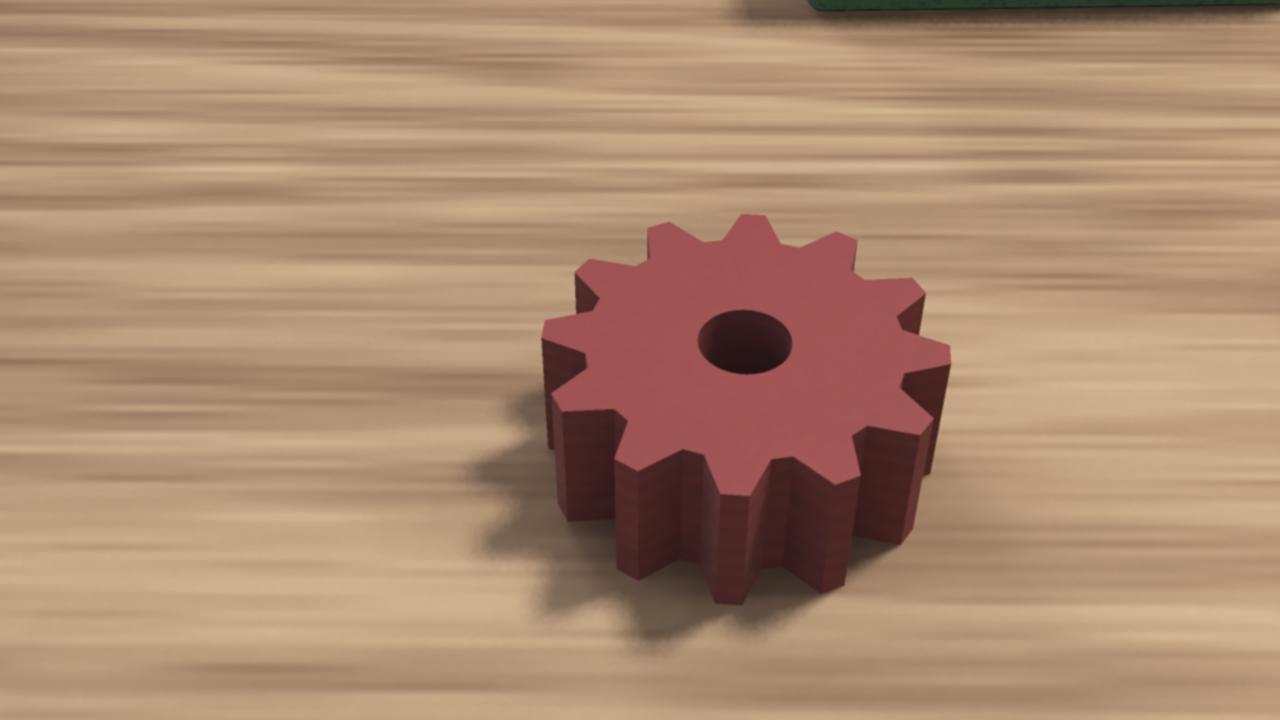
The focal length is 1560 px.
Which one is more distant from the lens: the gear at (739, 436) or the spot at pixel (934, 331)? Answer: spot at pixel (934, 331)
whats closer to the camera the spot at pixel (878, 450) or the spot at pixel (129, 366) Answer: spot at pixel (878, 450)
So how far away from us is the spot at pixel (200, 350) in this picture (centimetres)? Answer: 23.8
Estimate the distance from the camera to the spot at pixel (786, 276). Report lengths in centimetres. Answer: 21.7
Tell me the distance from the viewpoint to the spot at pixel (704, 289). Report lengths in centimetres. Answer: 21.5
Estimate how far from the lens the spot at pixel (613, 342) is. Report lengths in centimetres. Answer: 20.8
